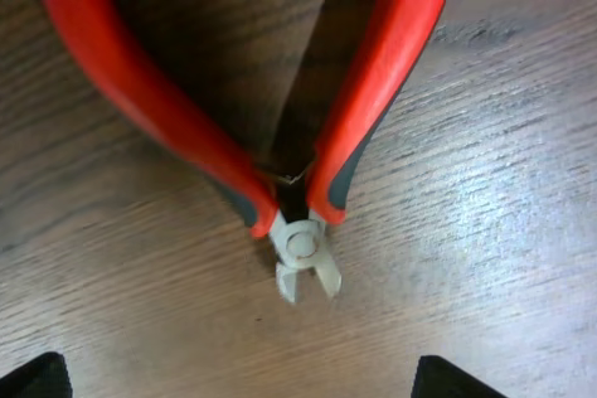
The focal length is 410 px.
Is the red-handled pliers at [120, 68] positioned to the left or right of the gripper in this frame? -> Left
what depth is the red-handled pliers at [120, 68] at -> Approximately 7.8 centimeters
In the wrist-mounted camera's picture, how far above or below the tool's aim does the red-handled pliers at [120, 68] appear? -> Up: 6.6 centimeters
